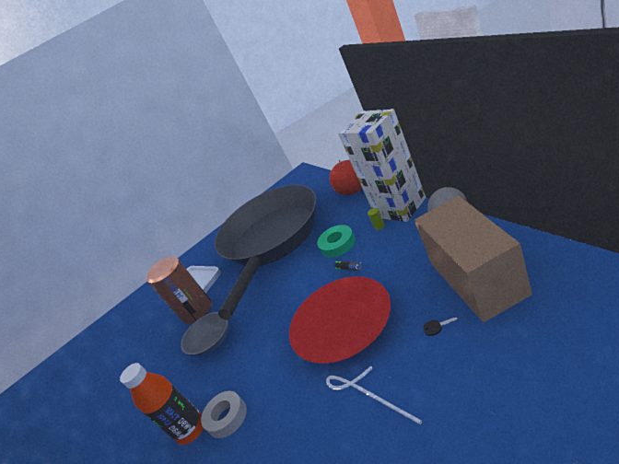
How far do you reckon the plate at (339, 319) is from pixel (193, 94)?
71.9 cm
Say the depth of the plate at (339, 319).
74.3 cm
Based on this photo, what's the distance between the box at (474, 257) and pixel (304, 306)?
30.2 cm
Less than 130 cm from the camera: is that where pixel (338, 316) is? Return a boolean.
true
